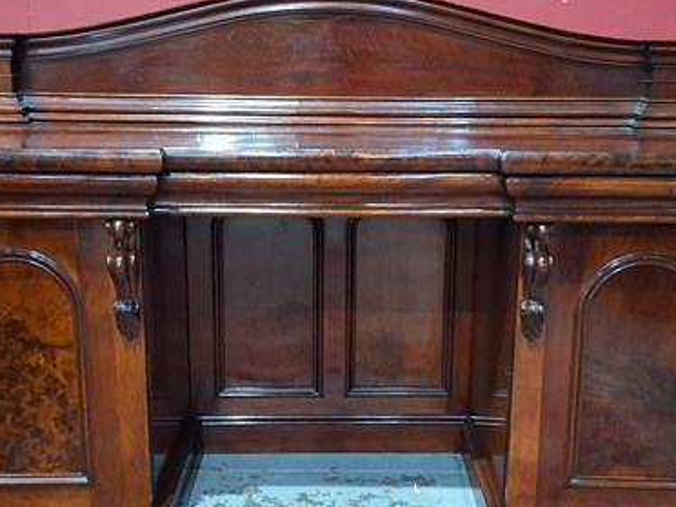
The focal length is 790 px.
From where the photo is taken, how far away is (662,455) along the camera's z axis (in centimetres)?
182

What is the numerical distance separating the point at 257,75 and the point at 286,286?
1.98ft

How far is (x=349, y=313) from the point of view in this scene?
90.4 inches

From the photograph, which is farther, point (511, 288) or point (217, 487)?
point (217, 487)

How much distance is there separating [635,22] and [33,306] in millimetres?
1763

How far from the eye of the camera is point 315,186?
5.31 ft

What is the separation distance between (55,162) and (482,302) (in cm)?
125

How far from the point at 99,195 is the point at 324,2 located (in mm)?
833

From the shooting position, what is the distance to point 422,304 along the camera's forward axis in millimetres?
2299

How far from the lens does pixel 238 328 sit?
7.57 feet

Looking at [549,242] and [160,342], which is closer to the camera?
[549,242]

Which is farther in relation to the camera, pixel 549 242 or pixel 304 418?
pixel 304 418

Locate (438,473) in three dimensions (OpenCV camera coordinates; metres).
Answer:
(0.29, 0.64, 2.29)

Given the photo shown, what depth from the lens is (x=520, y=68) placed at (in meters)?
2.08

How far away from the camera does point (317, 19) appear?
6.77ft

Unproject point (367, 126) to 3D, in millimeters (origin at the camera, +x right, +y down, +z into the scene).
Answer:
(78, -332, 2052)

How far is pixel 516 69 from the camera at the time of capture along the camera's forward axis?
6.83 feet

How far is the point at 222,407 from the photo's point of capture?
236 cm

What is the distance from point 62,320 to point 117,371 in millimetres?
164

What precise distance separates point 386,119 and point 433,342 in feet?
2.27

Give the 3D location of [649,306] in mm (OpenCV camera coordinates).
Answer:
(686, 116, 1746)
